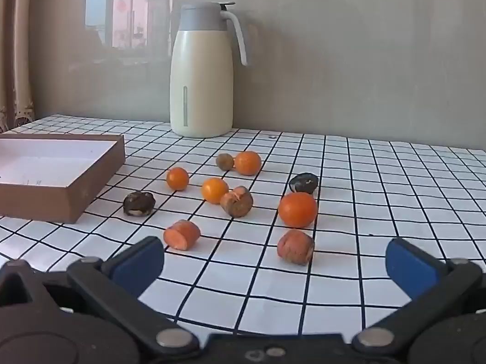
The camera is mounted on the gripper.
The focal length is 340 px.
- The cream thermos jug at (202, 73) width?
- 13 centimetres
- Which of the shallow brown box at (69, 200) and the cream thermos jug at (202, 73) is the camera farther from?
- The cream thermos jug
